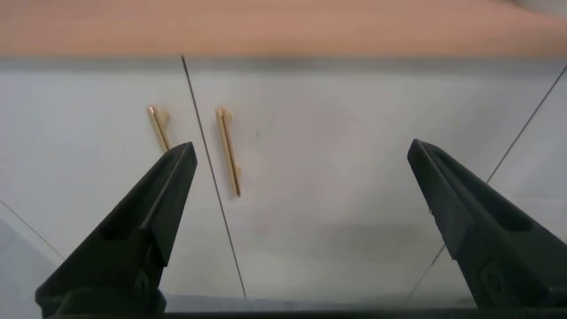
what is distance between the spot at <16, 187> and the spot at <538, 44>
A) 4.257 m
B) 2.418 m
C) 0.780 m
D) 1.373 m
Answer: C)
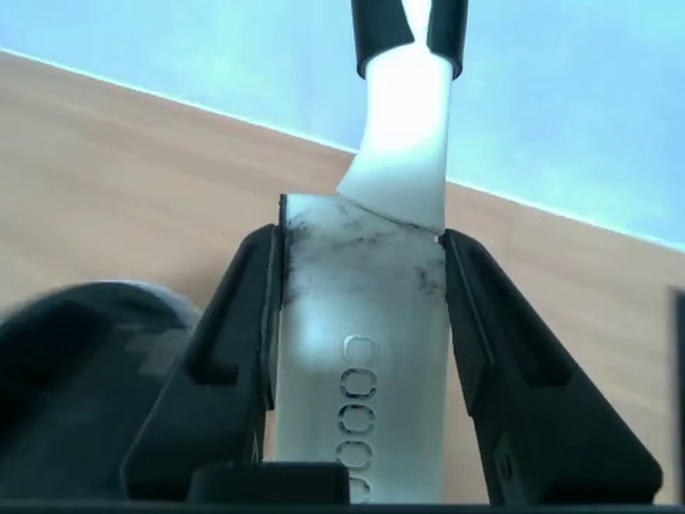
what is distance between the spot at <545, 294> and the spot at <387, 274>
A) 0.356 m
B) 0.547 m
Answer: B)
